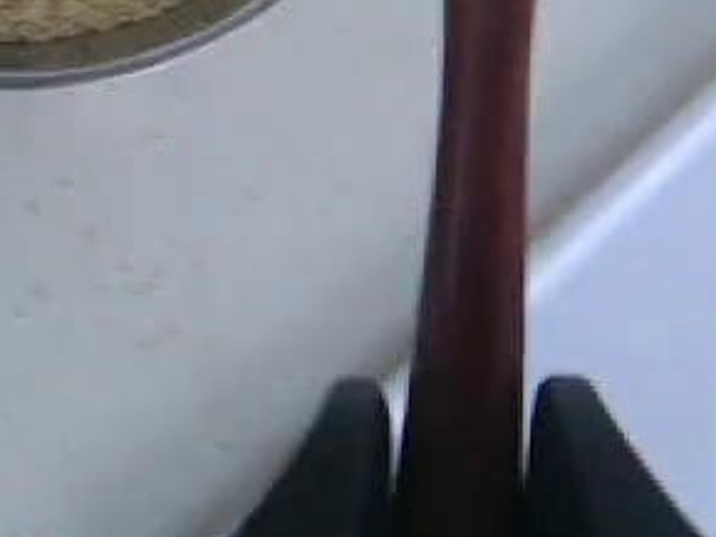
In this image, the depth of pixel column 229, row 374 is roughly 29.2 cm.
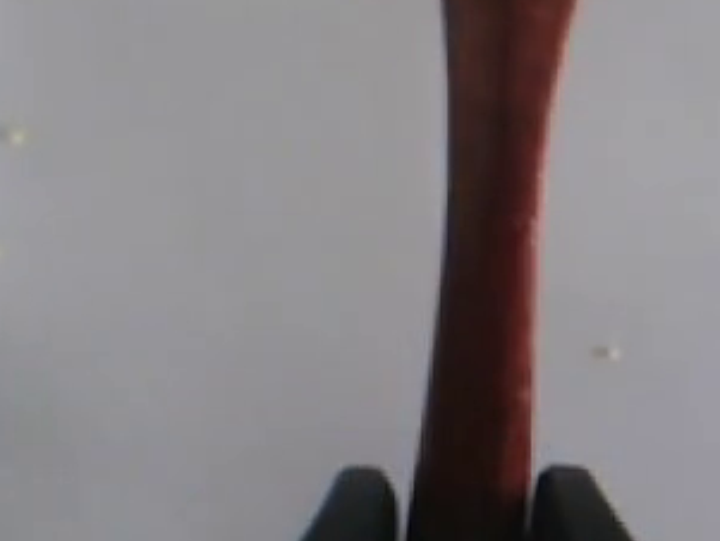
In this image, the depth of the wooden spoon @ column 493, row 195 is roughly 9.7 cm.
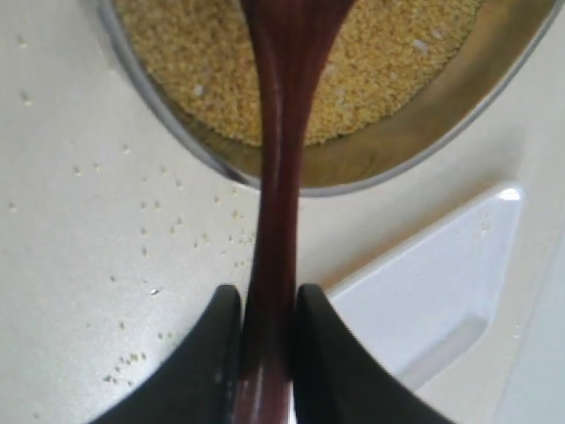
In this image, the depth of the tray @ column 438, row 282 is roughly 35.0 cm.
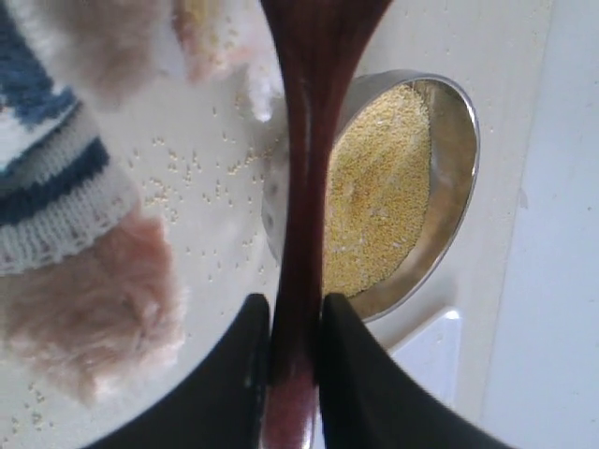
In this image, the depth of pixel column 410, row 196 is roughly 28.8 cm.
